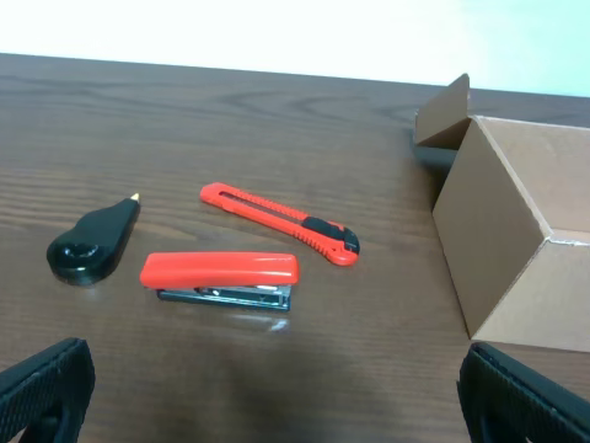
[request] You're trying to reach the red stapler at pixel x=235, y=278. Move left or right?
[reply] left
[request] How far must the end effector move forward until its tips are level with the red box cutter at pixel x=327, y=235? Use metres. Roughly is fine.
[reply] 0.21 metres
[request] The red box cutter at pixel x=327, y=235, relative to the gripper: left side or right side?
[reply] right
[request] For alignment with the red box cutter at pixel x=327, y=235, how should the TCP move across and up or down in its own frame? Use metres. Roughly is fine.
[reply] right by 0.04 metres, down by 0.08 metres
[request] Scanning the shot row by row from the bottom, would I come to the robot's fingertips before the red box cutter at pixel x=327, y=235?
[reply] yes
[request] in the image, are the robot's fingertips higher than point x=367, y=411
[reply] yes
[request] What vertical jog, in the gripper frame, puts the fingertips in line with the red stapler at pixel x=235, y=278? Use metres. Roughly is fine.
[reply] down by 0.07 metres
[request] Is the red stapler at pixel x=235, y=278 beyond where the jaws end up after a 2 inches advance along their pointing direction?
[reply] yes
